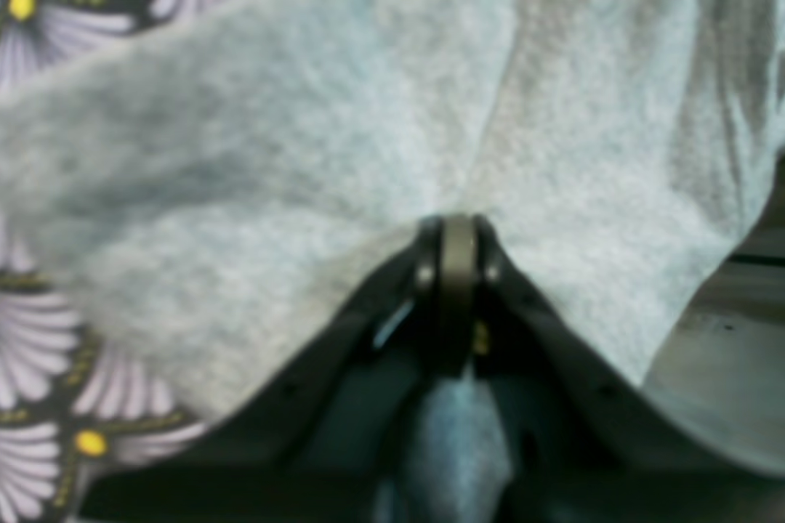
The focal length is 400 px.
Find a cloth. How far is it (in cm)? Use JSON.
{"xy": [218, 164], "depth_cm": 8.2}
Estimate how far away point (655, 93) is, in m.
0.14
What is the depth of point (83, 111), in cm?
6.9
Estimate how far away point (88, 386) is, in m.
0.08
